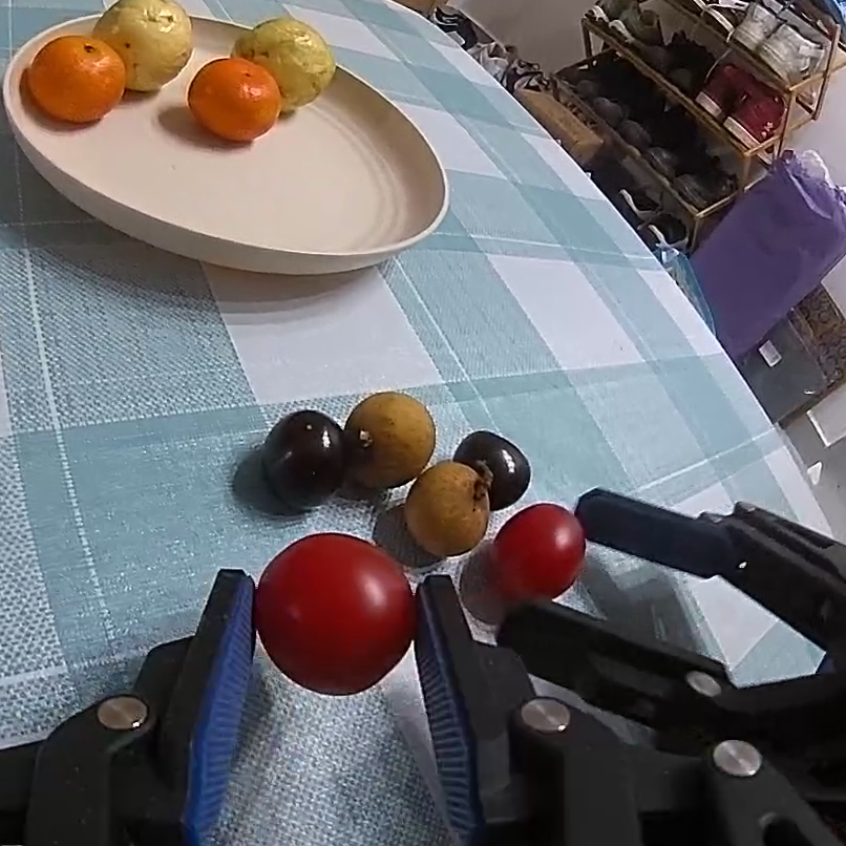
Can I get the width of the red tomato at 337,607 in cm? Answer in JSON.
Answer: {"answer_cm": 3}
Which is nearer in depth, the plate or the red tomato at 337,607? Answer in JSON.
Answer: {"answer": "red tomato"}
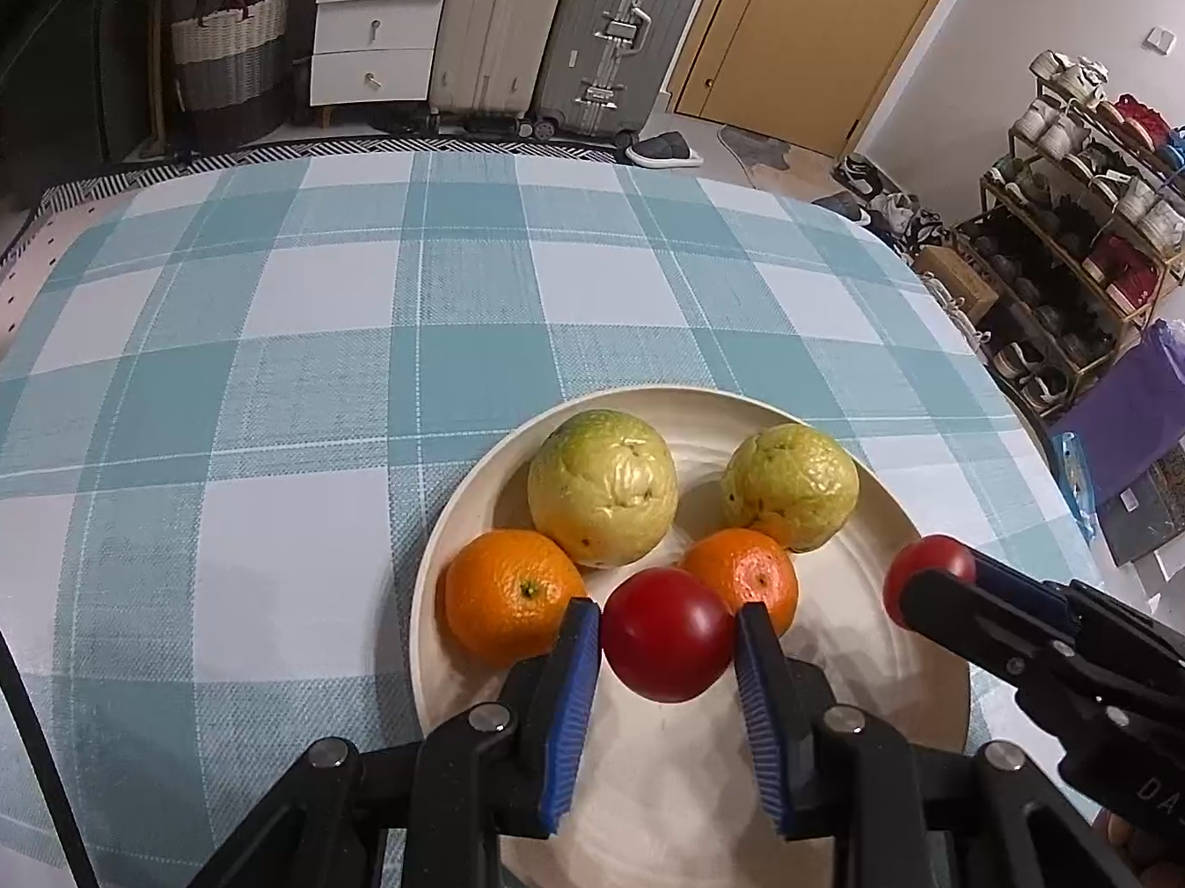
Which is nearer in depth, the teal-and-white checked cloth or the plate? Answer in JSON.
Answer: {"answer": "plate"}
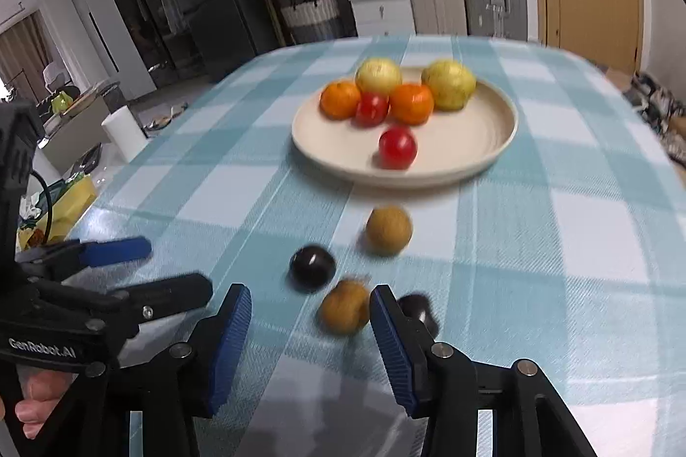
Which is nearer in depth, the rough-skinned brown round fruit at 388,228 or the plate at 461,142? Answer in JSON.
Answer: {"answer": "rough-skinned brown round fruit"}
